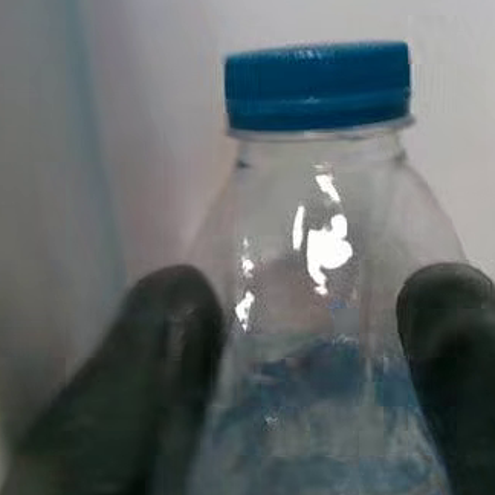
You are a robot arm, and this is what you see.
Input: Planning a pinch grasp on the blue cap: how wide is it (centimeters)?
Output: Around 1.2 cm
Input: Tell me how long the blue cap is, end to end. [centimeters]
Output: Around 2.9 cm
Input: From this vantage point, how far off is the blue cap (centimeters)?
Output: Around 8.9 cm
